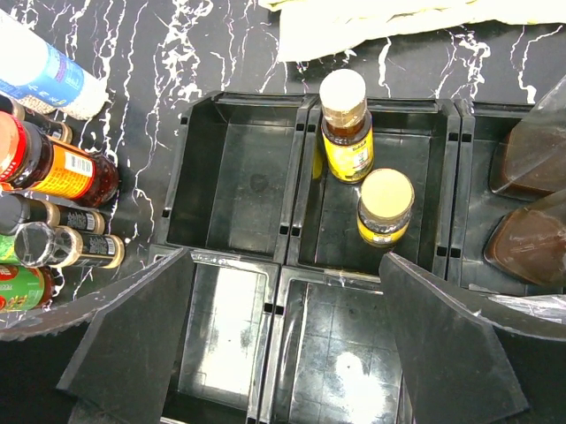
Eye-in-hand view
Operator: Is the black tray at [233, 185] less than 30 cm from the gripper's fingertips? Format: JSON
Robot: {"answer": true}
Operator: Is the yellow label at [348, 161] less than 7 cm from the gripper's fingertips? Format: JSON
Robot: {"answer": false}
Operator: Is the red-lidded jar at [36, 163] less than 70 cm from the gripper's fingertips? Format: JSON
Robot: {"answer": true}
